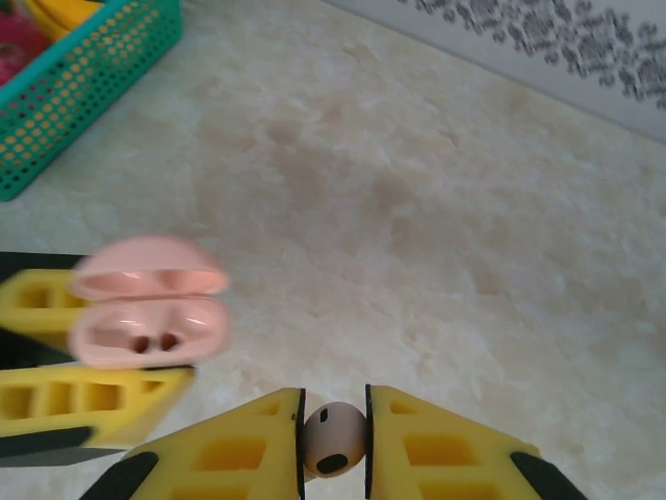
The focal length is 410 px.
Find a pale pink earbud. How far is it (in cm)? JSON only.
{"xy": [333, 442], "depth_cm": 8.0}
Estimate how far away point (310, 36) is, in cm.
49.4
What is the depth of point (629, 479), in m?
0.314
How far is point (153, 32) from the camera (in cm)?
43.6
